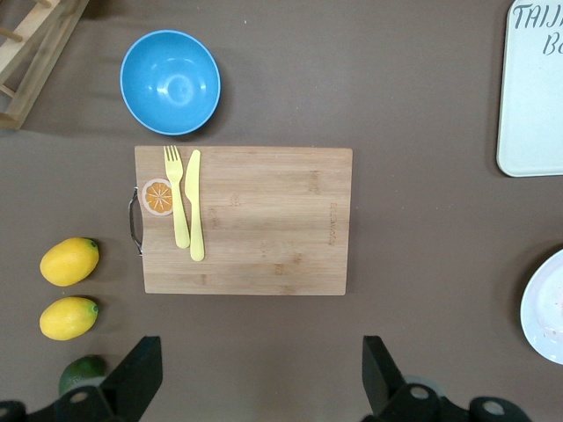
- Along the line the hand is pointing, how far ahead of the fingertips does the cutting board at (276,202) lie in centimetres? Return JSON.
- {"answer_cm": 36.8}
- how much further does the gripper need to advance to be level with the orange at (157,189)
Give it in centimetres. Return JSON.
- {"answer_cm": 36.0}
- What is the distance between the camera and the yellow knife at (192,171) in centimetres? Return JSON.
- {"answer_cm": 51.3}
